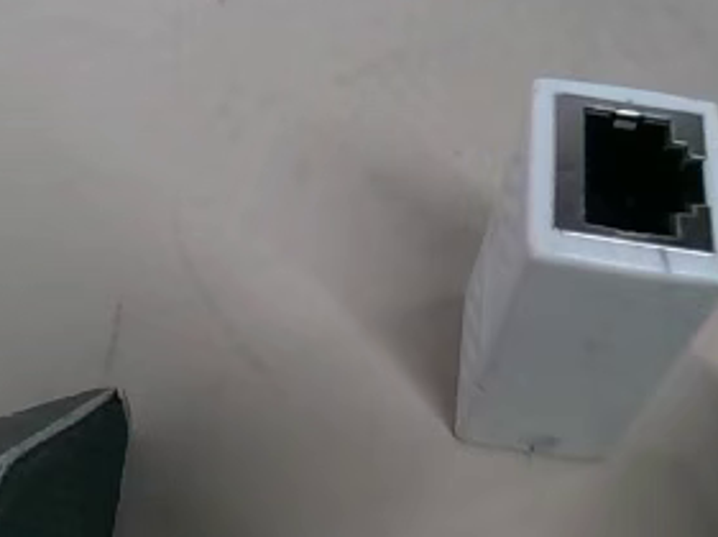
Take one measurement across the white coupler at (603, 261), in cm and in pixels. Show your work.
True span: about 3.7 cm
Edges: (577, 458), (626, 88)
Span in the image = sqrt((626 - 577)^2 + (458 - 88)^2) = 373 px
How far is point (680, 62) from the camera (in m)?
0.14
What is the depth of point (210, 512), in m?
0.10
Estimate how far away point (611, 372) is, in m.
0.09
